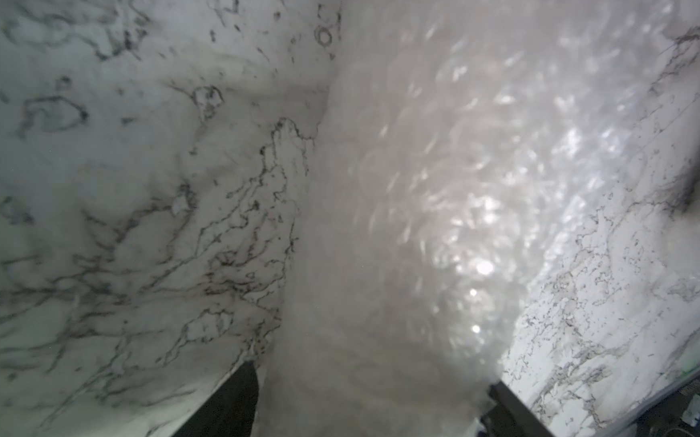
Question: does the spot at pixel (514, 408) sit closer to the lens than the spot at pixel (583, 384) does
Yes or no?
Answer: Yes.

Question: The spot at pixel (81, 85) and the table at (87, 186): distance, in centimetres?
Answer: 2.6

Question: Say how far the spot at pixel (84, 225) is from the spot at pixel (583, 384). Give it in centimetres.
Answer: 33.2

Question: What's the depth of the table at (87, 186) in this frame, in centimetres?
Answer: 7.9

Question: Estimate the real-world distance between the spot at pixel (76, 211) and the spot at pixel (654, 80). Give it in centimetres.
Answer: 29.1

Question: depth of the spot at pixel (654, 80)
Give it in centimetres.
Answer: 16.4

Question: Can you tell how far the spot at pixel (76, 211) is from the camera, in centimetres?
Answer: 7.9

